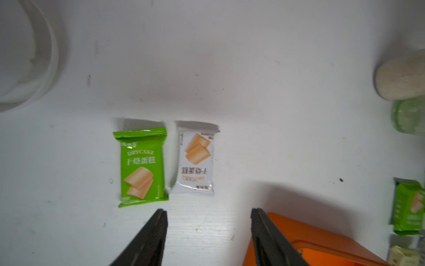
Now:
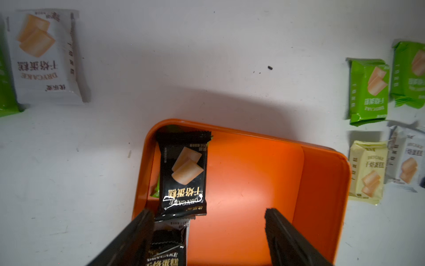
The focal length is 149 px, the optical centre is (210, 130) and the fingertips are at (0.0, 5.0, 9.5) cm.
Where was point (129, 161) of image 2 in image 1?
[232, 243]
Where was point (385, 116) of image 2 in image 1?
[420, 230]
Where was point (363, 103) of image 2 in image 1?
[405, 218]
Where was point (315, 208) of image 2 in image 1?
out of view
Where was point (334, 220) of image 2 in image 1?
out of view
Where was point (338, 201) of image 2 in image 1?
out of view
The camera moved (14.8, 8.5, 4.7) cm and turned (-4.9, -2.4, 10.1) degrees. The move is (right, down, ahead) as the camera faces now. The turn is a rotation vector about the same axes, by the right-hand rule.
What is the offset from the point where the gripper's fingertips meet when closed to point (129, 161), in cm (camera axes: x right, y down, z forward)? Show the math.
Same point in image 1: (232, 243)
Lens distortion: small
With the camera's turn undone = (232, 243) rotated by (4.9, 2.4, -10.1) degrees = (254, 219)
Shift in x = 254 − 129 = 125 px
Pixels from centre = 254 − 210 = 44 px
Depth = (focal length × move right − pixels from centre × move ahead) ÷ shift = (149 × 14.8 − 44 × 4.7) ÷ 125 = (2205.2 − 206.8) ÷ 125 = 1998.4 ÷ 125 = 16.0 cm
Right of the camera ≈ -8.6 cm
Down from the camera ≈ 3.2 cm
From the fingertips = (right, down, depth) − fingertips = (-8.6, 3.2, 16.0) − (0.0, 5.0, 9.5) = (-8.6, -1.8, 6.5) cm
Between the fingers? no
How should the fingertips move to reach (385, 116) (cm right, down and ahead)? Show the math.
Same point in image 1: (420, 230)
Lens distortion: small, but non-square pixels can throw off triangulation
Depth ≈ 19.0 cm
Right of the camera ≈ 22.4 cm
Down from the camera ≈ -1.6 cm
From the fingertips = (right, down, depth) − fingertips = (22.4, -1.6, 19.0) − (0.0, 5.0, 9.5) = (22.4, -6.6, 9.5) cm
Between the fingers? no
